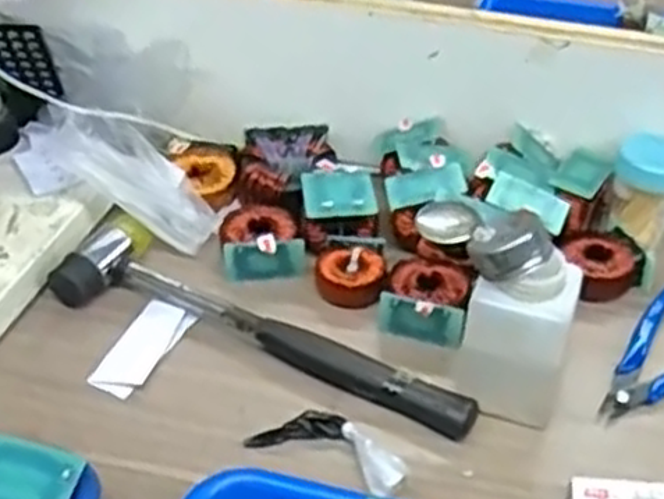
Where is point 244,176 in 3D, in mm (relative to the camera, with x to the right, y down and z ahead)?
(-60, -50, 657)

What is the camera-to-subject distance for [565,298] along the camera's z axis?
494 millimetres

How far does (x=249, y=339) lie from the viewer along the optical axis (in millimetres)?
566

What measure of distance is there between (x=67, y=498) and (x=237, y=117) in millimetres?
346

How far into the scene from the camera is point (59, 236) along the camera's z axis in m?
0.609

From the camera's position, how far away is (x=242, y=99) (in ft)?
2.285

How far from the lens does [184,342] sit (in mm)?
568

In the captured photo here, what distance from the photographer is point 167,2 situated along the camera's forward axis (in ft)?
2.209

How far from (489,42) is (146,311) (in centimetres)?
28.5

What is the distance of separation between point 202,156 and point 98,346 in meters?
0.176

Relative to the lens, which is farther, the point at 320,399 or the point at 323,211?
the point at 323,211

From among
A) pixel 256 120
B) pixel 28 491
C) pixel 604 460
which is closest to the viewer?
pixel 28 491

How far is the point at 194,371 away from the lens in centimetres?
55.3

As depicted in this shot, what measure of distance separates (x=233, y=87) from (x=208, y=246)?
0.131 meters

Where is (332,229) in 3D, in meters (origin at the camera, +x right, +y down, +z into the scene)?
(0.000, -0.013, 0.624)

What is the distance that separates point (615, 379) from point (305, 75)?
0.305m

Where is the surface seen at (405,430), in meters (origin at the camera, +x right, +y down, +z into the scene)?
(0.041, 0.100, 0.522)

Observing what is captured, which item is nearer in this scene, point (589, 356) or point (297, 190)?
point (589, 356)

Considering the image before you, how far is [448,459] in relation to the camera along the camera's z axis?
1.663ft

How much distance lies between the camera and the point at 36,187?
65.0cm

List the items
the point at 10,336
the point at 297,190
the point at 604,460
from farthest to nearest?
the point at 297,190
the point at 10,336
the point at 604,460

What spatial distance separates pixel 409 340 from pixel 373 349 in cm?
2.3

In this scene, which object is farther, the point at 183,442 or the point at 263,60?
the point at 263,60
